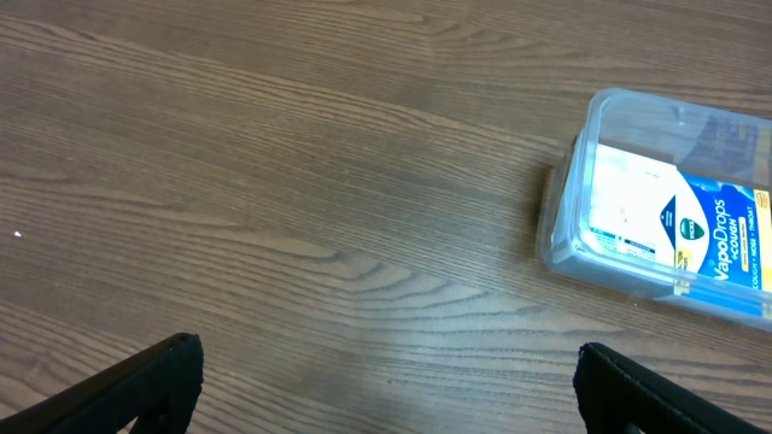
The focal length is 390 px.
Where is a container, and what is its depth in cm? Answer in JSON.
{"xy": [655, 224], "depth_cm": 31.2}
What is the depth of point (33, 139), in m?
0.381
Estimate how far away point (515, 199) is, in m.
0.364
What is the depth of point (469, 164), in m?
0.375
